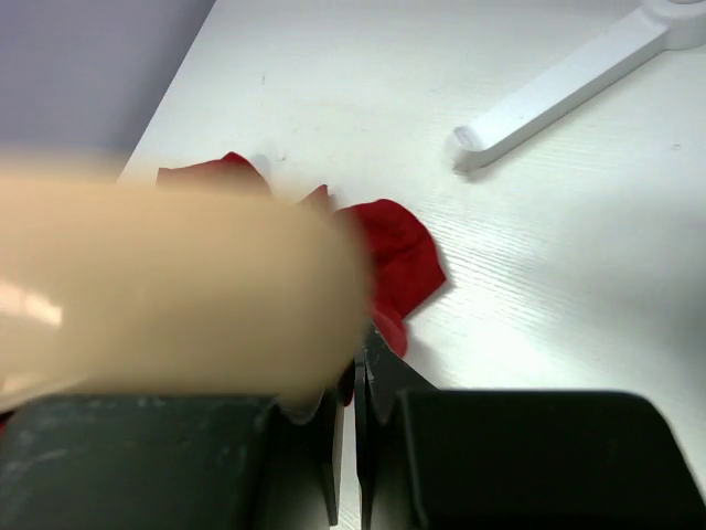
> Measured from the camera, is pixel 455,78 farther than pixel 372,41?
No.
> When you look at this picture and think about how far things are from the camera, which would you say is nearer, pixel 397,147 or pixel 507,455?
pixel 507,455
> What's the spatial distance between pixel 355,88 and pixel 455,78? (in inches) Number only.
4.1
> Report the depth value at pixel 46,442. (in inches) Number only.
1.3
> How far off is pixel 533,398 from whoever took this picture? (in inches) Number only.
1.3
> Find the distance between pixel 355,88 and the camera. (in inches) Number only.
17.4
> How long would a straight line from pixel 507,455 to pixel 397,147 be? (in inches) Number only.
15.0
